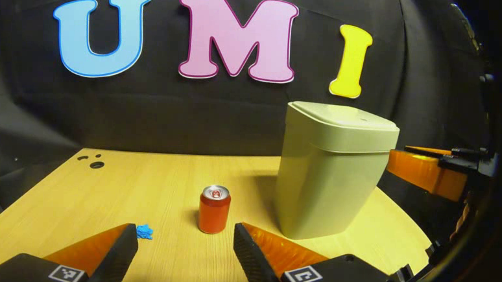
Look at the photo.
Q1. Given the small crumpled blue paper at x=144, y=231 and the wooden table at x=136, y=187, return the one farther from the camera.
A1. The wooden table.

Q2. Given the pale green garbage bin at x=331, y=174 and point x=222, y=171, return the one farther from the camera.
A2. Point x=222, y=171.

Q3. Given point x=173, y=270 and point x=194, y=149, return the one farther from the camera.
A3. Point x=194, y=149.

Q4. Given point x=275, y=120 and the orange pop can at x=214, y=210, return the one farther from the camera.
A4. Point x=275, y=120.

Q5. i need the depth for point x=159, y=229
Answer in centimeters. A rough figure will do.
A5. 39 cm.

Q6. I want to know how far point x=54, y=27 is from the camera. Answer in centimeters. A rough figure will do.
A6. 35 cm.

